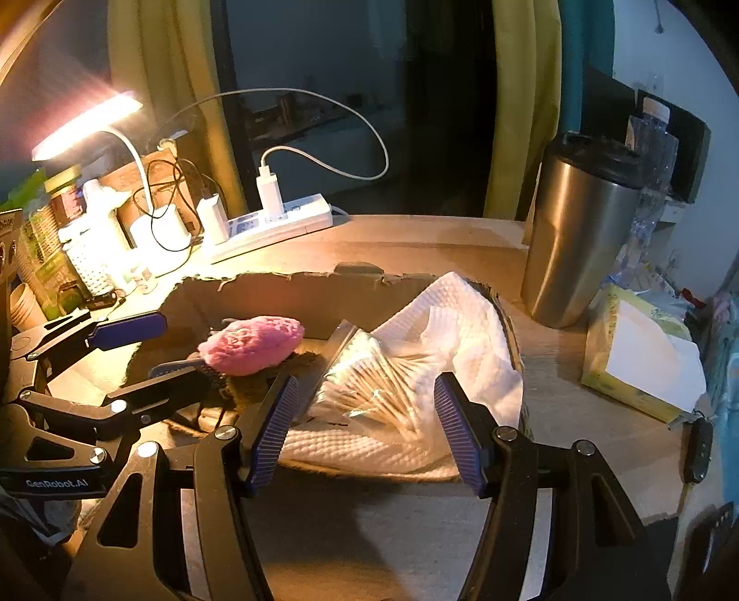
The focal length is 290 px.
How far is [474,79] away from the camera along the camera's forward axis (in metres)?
0.557

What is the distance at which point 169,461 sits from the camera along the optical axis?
6.1cm

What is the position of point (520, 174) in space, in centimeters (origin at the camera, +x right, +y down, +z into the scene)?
(43.1, -35.0, 64.2)

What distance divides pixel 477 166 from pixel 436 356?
2.539ft

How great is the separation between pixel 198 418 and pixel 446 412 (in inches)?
7.79

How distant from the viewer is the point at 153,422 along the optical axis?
0.091m

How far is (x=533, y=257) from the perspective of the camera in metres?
0.216

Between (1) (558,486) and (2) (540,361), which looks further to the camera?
(2) (540,361)

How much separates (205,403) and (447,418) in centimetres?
19.7

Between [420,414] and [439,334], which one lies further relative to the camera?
[439,334]

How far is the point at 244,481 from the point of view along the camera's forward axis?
6.1 cm

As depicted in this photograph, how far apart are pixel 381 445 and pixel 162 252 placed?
40.5cm

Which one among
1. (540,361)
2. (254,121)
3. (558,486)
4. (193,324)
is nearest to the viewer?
(558,486)

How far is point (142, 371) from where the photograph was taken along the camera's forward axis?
0.170 metres

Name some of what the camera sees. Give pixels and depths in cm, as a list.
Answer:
- torn brown cardboard box (296,289): 21.1 cm
- fuzzy pink knitted toy (252,345): 16.5 cm
- white quilted cloth (457,333): 17.1 cm

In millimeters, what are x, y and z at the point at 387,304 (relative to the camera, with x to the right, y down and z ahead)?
(17, 1, 205)

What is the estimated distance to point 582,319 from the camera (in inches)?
8.97

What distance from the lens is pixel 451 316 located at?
0.591ft
